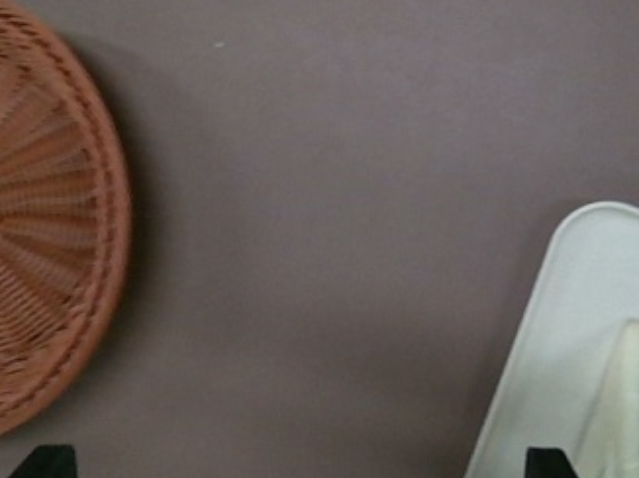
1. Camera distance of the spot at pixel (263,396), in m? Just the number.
0.499
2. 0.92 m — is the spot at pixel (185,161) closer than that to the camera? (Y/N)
Y.
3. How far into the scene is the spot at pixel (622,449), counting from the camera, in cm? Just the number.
40.4
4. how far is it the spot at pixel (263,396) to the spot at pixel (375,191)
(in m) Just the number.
0.152
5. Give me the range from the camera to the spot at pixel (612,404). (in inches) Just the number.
17.1
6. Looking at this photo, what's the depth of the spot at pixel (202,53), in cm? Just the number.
49.5
